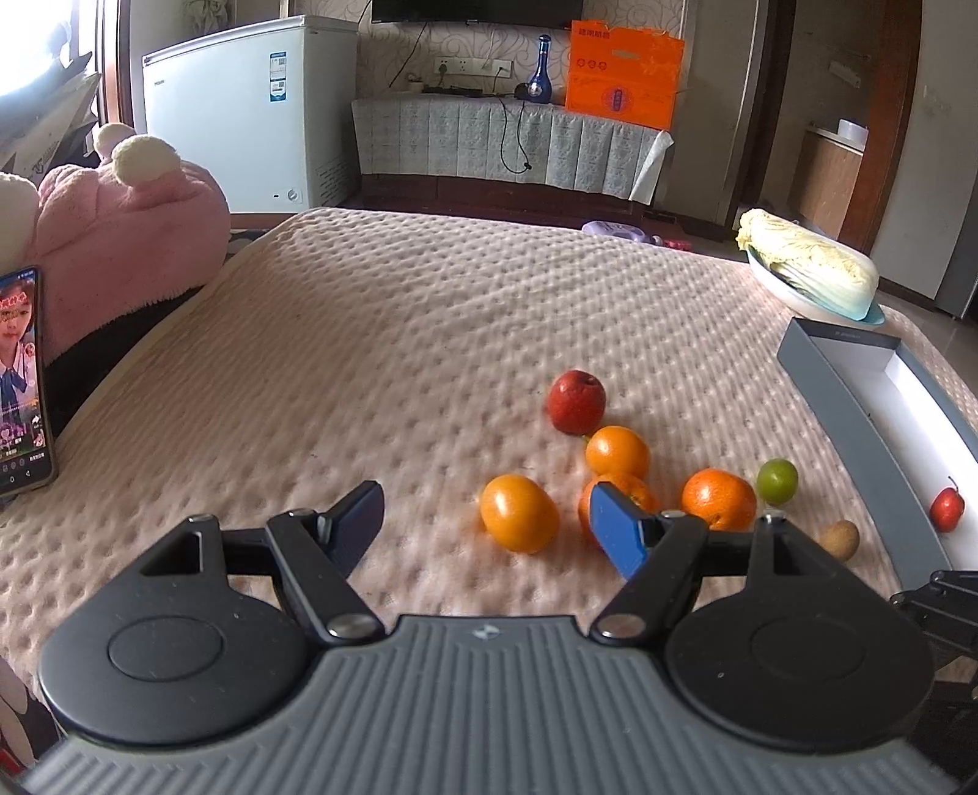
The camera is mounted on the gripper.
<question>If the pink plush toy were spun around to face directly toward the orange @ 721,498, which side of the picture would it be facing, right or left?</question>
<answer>Right.</answer>
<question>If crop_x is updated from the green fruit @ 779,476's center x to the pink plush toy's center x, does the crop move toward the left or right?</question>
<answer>Left.</answer>
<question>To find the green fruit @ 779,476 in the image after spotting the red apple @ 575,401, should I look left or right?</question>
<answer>Right.</answer>
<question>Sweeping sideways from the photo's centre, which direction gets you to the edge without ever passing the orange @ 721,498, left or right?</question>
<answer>Left.</answer>
